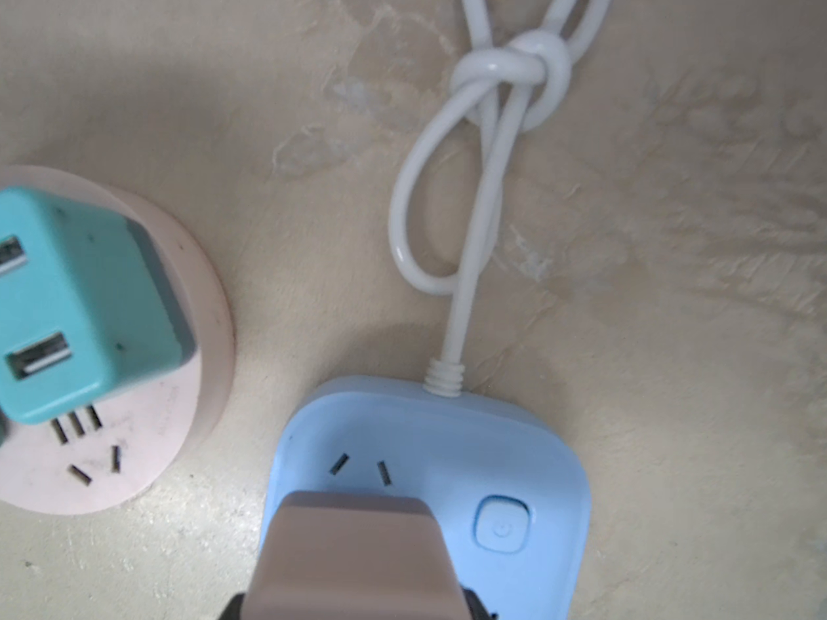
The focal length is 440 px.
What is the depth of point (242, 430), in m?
0.17
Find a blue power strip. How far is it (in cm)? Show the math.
Pixel: (465, 452)
Opposite edges: (292, 419), (577, 572)
Apparent size = √((577 − 292)² + (572 − 419)²) = 323 px
Real size ≈ 9.6 cm
Depth = focal length × real size / apparent size = 440 × 9.6 / 323 = 13.1 cm
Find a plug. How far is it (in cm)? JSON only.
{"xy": [54, 283], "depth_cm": 8.3}
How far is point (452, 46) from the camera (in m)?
0.14
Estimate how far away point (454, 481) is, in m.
0.13
